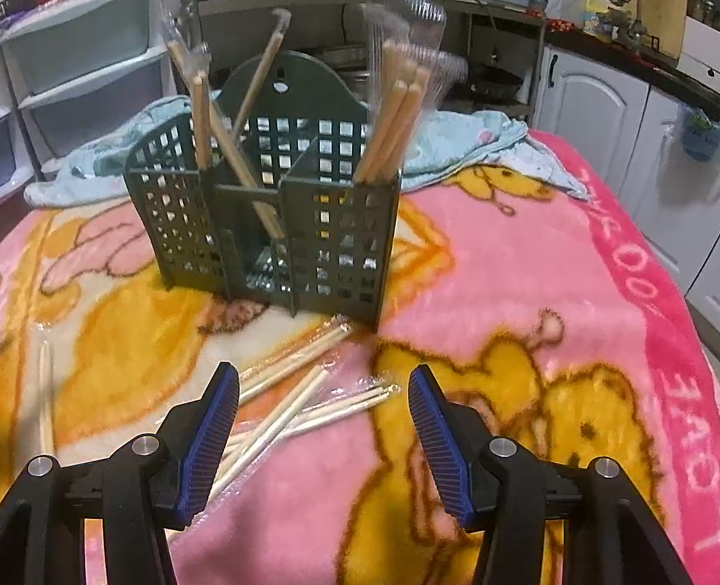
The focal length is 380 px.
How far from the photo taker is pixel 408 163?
1.291 ft

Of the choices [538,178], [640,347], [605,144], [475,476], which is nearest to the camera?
[475,476]

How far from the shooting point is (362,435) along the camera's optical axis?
200 mm

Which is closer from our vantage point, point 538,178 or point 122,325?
point 122,325

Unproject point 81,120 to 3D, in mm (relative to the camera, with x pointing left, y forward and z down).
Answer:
(562, 551, -351)

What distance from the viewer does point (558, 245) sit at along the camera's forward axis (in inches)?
12.99

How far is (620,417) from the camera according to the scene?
0.668ft

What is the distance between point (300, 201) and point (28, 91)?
751 mm

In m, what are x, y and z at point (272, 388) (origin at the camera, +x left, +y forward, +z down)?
(0.052, 0.216, 0.058)

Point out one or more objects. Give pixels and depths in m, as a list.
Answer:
- pink cartoon blanket [540, 399]: 0.218 m
- dark green perforated utensil holder [265, 220]: 0.217 m

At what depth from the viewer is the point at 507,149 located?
0.478 meters

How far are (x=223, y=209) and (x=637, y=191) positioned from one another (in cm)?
132.1

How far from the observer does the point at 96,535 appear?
13.5 cm

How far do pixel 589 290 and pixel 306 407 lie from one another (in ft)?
0.842

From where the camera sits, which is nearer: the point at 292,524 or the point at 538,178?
the point at 292,524

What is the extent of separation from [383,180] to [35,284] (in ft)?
1.123

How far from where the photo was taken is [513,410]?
0.696ft

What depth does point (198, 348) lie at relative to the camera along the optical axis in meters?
0.234
